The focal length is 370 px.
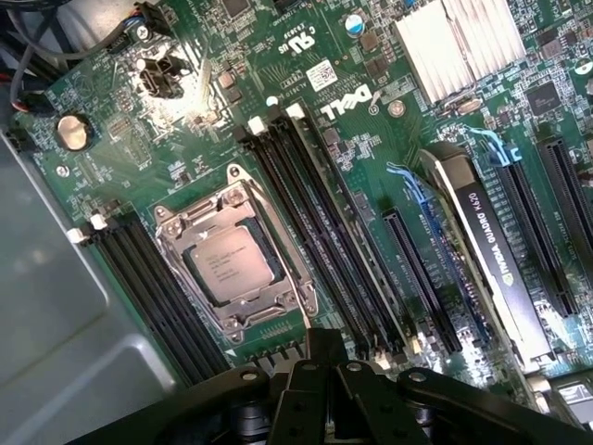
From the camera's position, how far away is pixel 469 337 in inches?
8.38

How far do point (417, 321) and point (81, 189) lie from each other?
226 mm

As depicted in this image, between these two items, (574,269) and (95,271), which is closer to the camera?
(574,269)

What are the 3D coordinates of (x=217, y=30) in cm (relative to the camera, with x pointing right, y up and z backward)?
(-4.1, 10.3, -19.1)

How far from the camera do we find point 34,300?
0.201 meters

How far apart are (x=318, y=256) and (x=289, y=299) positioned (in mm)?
33

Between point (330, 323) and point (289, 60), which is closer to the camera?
point (289, 60)

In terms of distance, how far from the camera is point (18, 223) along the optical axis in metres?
0.211

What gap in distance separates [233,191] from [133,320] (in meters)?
0.126

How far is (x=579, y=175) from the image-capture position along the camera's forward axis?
0.178 m

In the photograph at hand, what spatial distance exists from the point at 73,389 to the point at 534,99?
284mm

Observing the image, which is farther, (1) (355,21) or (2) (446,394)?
(1) (355,21)

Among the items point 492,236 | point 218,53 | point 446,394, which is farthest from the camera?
point 218,53

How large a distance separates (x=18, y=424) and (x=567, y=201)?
0.930 ft

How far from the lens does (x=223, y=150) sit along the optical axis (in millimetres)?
208

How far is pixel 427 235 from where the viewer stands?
20.1 centimetres

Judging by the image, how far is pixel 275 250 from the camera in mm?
213

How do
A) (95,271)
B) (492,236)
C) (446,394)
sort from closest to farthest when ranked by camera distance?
(446,394) → (492,236) → (95,271)

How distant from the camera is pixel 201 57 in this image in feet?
0.642

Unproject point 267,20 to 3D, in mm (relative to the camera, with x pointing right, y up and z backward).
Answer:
(-15, 105, -185)

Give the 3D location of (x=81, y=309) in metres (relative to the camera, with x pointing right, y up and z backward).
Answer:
(-0.133, -0.051, -0.224)

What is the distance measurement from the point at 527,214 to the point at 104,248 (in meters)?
0.247

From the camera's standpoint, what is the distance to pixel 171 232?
223mm
